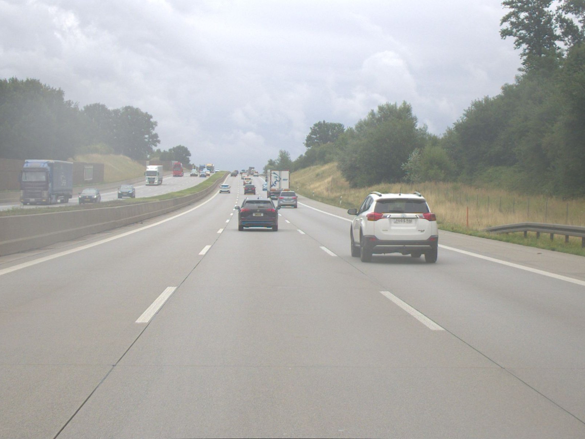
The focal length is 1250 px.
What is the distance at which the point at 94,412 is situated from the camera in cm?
878

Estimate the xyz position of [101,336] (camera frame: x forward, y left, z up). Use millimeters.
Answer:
(13599, 2083, -1263)

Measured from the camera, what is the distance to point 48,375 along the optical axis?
10624 mm

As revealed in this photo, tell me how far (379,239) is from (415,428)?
2011cm

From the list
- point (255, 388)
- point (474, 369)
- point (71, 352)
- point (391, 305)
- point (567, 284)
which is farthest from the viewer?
point (567, 284)

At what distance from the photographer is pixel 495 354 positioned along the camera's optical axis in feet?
40.4

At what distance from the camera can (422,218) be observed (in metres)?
27.6

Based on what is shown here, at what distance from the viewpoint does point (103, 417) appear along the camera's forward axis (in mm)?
8669

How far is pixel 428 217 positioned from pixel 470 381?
17.2 metres

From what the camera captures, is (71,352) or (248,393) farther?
(71,352)

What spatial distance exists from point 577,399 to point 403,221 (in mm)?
18068

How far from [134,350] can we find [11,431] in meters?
4.20

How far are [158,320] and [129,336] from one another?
5.42ft

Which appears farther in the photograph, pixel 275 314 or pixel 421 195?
pixel 421 195

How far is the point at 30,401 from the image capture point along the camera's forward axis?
9318 millimetres

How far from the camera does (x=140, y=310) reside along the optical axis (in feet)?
54.1

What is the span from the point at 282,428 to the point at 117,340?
5.01 metres

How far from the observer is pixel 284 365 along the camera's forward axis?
11416mm

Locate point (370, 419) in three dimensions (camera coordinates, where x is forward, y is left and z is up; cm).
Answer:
(876, -54, -138)

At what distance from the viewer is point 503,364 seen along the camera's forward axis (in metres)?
11.7

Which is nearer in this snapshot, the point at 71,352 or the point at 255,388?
the point at 255,388

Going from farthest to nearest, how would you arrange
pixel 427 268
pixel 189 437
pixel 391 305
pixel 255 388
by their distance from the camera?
pixel 427 268
pixel 391 305
pixel 255 388
pixel 189 437

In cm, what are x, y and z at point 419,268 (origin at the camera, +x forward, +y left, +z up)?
(2696, -272, -104)
